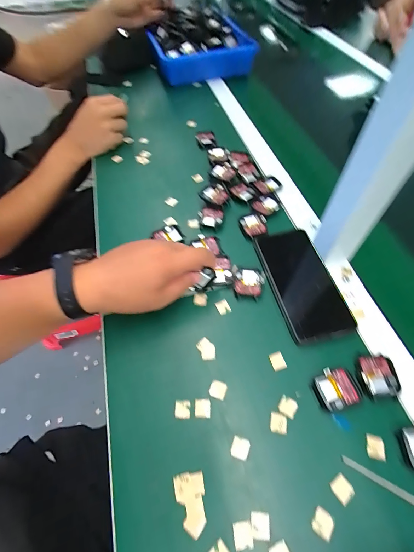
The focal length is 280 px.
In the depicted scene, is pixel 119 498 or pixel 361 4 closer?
pixel 119 498

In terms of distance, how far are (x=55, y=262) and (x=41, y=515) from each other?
0.272 meters

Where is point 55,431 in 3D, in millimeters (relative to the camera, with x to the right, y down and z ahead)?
(-234, 239, 424)

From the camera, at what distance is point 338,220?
33.1 cm

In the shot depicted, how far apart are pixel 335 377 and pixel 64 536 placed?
32.7cm

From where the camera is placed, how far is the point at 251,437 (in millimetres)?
272

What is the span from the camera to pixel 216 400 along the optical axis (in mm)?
292

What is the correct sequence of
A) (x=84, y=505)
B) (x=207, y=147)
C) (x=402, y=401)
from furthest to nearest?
1. (x=207, y=147)
2. (x=84, y=505)
3. (x=402, y=401)

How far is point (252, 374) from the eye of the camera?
0.306 metres

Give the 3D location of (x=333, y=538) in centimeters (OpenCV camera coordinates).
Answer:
(10.7, 22.1, 23.2)

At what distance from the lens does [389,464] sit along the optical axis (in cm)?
25.7

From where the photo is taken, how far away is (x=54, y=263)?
292mm

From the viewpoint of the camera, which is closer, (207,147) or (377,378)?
(377,378)

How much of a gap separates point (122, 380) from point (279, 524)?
0.196 metres

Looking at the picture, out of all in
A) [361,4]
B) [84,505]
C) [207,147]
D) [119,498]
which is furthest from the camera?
[361,4]

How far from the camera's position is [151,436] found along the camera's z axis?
0.913ft

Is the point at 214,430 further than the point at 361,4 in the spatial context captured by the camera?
No

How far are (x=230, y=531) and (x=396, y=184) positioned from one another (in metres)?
0.356

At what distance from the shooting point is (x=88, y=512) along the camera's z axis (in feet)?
1.016

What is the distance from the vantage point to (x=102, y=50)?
725 mm

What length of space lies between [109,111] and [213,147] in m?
0.200

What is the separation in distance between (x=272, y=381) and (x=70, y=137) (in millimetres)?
530

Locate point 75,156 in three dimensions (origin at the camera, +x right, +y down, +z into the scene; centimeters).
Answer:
(-25.7, -23.4, 53.8)
